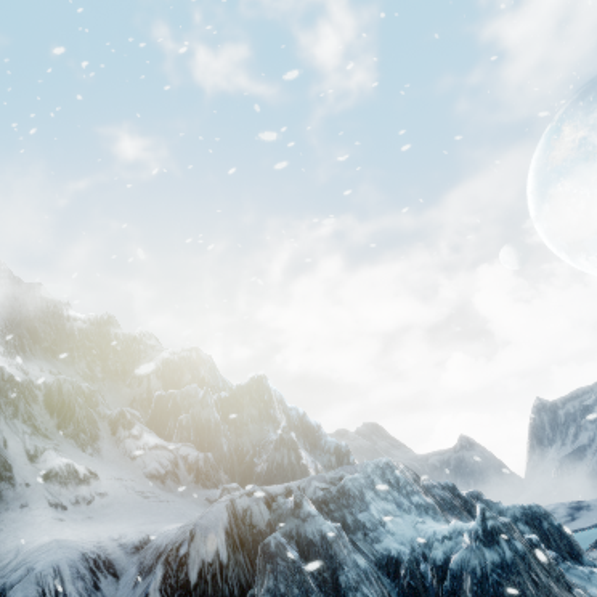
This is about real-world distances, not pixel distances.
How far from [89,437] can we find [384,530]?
59.7ft

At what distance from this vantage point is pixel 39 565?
1094 cm

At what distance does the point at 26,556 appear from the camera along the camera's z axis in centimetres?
1232

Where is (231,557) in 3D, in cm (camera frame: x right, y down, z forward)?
(-133, 513, 964)

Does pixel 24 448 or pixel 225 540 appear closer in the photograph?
pixel 225 540

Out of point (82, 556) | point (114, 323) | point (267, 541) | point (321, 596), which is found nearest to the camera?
point (321, 596)

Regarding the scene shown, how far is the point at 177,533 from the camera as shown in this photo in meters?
10.7

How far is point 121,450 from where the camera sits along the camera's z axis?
80.0 feet

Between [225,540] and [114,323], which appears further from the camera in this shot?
[114,323]

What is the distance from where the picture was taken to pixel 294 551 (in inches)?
373

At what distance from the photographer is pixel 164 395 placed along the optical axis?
30430 millimetres

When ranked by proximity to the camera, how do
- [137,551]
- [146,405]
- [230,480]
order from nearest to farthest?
[137,551], [230,480], [146,405]

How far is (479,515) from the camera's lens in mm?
9288

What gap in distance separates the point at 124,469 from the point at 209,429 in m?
5.71

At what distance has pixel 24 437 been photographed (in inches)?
827

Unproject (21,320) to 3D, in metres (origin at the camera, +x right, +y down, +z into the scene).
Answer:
(-19.17, 1.68, 34.64)

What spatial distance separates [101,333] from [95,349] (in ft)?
7.45

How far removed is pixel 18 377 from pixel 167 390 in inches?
344

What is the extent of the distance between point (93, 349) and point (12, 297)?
21.5 feet

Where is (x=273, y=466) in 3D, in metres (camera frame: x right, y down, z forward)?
(-1.29, 8.47, 24.88)

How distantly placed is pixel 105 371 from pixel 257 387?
11.4m

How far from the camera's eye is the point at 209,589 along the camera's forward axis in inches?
367

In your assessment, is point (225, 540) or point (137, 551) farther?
point (137, 551)
